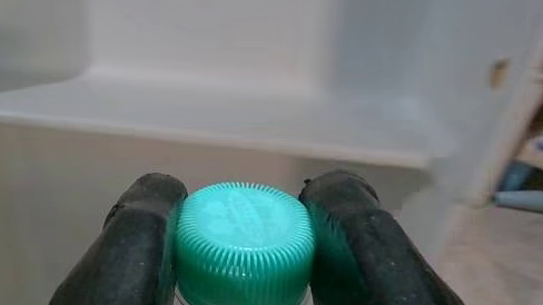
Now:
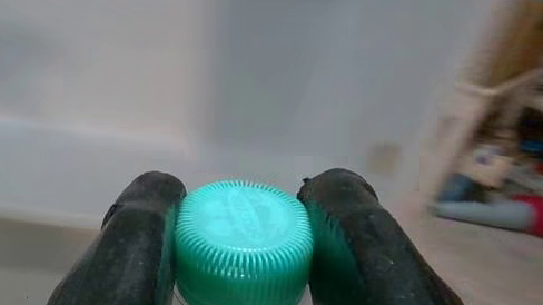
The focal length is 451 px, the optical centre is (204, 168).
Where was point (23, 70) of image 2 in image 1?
[208, 27]
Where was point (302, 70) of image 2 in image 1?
[433, 18]
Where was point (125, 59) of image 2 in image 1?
[289, 15]
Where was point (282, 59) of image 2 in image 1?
[416, 10]
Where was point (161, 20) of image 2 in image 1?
out of view
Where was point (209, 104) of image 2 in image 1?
[353, 50]
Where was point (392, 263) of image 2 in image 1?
on the gripper
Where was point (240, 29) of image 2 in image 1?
out of view
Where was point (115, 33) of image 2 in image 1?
out of view
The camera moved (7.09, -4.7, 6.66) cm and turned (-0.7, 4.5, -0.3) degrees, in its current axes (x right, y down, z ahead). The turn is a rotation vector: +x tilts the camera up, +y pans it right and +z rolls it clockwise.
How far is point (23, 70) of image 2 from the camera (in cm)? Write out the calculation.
In image 1: (208, 27)
Lens distortion: small
With the camera's turn undone = (208, 27) rotated by (0.7, -4.5, 0.3) degrees = (173, 21)
Disparity in x = 173 − 23 = 150 px
Pixels from centre = 173 − 204 = -31 px
Depth = (focal length × move right − pixels from centre × move ahead) / disparity = (451 × 7.09 − (-31) × 6.66) / 150 = (3197.59 − (-206.46)) / 150 = 3404.05 / 150 = 22.7 cm
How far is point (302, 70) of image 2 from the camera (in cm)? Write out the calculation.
In image 1: (433, 18)
Lens distortion: small
With the camera's turn undone = (433, 18) rotated by (0.7, -4.5, 0.3) degrees = (392, 18)
Disparity in x = 392 − 302 = 90 px
Pixels from centre = 392 − 204 = 188 px
Depth = (focal length × move right − pixels from centre × move ahead) / disparity = (451 × 7.09 − 188 × 6.66) / 90 = (3197.59 − 1252.08) / 90 = 1945.51 / 90 = 21.6 cm
